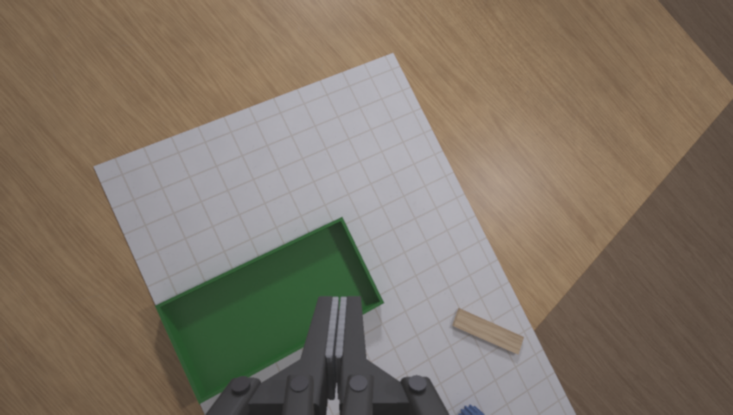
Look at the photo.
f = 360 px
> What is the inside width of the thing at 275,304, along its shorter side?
11.4 centimetres
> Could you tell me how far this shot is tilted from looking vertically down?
13°
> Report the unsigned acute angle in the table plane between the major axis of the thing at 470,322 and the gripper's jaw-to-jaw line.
24°
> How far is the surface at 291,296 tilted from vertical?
90°
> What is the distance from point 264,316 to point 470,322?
27.2 centimetres
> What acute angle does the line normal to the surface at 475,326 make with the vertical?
0°
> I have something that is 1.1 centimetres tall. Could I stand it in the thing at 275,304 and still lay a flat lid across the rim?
Yes
